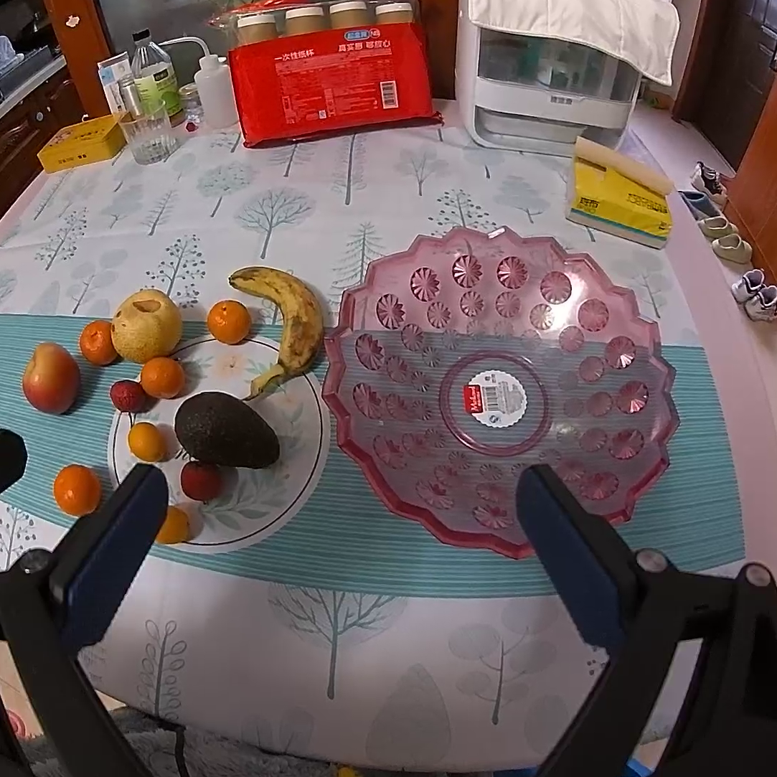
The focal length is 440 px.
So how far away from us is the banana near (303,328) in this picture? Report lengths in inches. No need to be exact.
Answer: Close to 15in.
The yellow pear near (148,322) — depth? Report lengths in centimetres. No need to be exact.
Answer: That's 36cm.
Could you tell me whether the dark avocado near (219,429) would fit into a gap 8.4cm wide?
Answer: yep
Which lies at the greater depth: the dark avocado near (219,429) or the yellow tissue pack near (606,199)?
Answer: That's the yellow tissue pack.
